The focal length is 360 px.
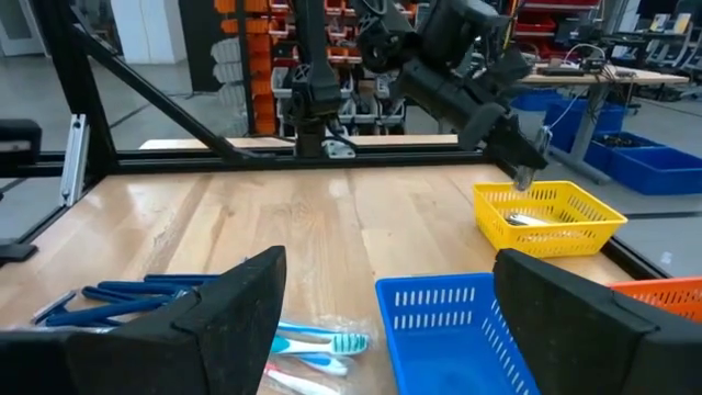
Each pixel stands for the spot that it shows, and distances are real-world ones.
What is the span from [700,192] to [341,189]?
313.7cm

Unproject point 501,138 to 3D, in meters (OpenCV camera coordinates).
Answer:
(0.170, -0.069, 0.403)

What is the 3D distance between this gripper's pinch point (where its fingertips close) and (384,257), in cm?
32.6

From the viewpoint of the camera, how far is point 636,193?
2497 millimetres

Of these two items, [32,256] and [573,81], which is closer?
[32,256]

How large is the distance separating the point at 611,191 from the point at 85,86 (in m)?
3.024

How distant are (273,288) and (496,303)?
27.2 cm

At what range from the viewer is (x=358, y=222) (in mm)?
499

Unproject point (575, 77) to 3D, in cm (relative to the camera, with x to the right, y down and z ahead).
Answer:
(144.4, -79.0, 227.2)

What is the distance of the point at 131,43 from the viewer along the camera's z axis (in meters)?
4.342

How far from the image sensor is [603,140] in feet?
9.516

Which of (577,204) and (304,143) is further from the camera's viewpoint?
(304,143)

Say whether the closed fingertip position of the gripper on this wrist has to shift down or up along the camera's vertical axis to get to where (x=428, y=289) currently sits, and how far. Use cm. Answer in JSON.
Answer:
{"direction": "down", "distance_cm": 6.1}

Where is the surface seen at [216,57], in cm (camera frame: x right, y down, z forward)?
(-94.6, -98.4, 244.4)

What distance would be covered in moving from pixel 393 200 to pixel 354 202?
0.062 m

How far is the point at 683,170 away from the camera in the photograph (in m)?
2.402

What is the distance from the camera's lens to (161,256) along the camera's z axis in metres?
0.422

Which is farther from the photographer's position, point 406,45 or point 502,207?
point 502,207

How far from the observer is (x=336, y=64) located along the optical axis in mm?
2122

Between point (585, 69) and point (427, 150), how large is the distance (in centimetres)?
227.5

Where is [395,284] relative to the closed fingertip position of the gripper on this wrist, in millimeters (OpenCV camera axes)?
(27, 56, 199)

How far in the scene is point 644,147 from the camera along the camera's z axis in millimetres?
2688

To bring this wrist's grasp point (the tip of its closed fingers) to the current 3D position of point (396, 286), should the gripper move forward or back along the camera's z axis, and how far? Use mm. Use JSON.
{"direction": "forward", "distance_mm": 200}

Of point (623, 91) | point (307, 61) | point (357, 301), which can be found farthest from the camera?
point (623, 91)

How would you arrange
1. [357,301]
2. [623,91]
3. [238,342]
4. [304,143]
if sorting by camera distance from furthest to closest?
[623,91] → [304,143] → [357,301] → [238,342]

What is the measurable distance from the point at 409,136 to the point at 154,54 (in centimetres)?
475.5

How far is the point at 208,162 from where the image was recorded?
0.633 m
